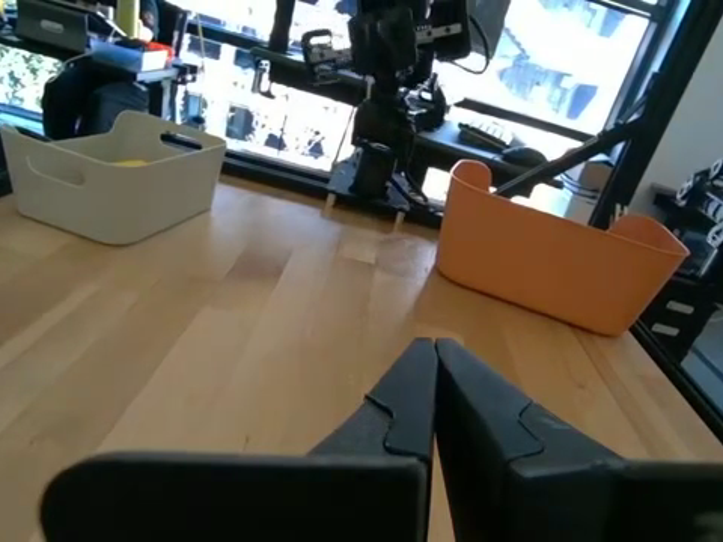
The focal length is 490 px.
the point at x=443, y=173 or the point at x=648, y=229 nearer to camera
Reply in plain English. The point at x=648, y=229 is nearer the lens.
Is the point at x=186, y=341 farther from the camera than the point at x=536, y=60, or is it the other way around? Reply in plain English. The point at x=536, y=60 is the farther one.
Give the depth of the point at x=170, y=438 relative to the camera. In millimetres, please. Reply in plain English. 289 millimetres from the camera.
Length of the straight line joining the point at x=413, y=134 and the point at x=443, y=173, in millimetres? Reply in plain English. roughly 446 millimetres
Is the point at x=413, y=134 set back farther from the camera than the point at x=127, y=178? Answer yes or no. Yes
